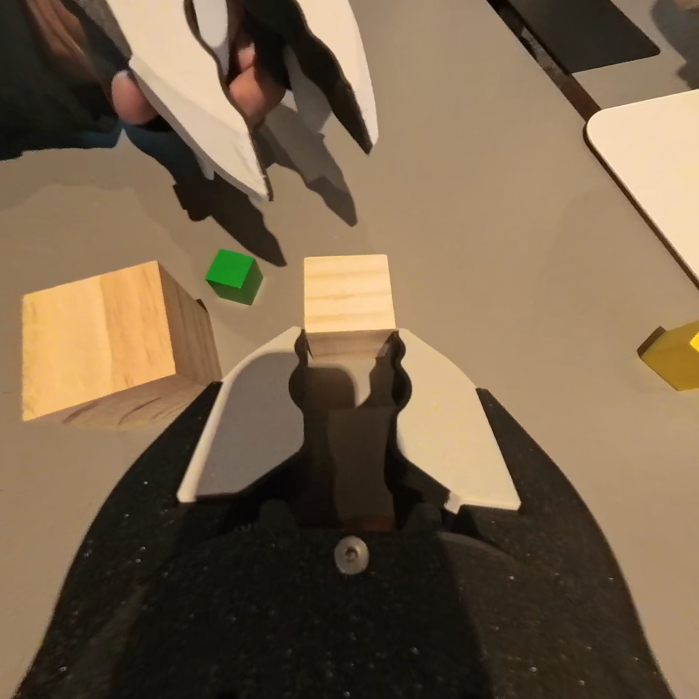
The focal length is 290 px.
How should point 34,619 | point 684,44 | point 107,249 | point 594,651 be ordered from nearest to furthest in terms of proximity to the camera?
point 594,651 → point 34,619 → point 107,249 → point 684,44

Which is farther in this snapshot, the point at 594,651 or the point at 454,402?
the point at 454,402

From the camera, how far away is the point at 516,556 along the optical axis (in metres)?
0.052

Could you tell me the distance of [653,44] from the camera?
0.850 ft

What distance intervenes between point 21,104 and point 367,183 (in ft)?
0.706

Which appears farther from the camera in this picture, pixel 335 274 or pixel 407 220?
pixel 407 220

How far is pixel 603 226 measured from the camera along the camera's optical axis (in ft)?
0.639

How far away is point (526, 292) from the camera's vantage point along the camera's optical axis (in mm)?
178

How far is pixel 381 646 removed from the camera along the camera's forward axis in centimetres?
4.0

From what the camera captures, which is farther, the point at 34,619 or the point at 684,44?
the point at 684,44

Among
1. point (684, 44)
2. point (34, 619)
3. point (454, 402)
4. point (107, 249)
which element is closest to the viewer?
point (454, 402)

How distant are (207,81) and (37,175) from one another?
0.188 m

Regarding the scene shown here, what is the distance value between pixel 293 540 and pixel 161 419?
0.131 meters

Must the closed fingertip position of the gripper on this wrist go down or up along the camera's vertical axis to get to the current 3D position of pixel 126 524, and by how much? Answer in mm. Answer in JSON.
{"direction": "down", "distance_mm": 44}

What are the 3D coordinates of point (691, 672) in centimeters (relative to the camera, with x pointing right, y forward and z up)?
(14.1, 12.1, -13.3)

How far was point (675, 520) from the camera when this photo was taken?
0.457ft

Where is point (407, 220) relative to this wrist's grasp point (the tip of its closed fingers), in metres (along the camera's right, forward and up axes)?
(0.038, 0.050, 0.074)

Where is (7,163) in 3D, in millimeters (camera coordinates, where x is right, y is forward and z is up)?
(-232, 199, 126)

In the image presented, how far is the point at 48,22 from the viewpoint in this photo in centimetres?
15.0

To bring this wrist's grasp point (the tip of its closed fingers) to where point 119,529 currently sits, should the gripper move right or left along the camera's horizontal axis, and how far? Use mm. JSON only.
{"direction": "left", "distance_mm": 43}

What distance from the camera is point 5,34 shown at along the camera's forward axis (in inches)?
6.08

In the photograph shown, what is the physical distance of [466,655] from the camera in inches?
1.53

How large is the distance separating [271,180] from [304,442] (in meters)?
0.193

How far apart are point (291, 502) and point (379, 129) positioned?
0.255 meters

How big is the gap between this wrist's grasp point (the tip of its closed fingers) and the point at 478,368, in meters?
0.077

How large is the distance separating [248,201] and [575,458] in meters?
0.241

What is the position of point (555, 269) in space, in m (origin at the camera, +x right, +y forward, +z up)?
(0.129, 0.183, 0.050)
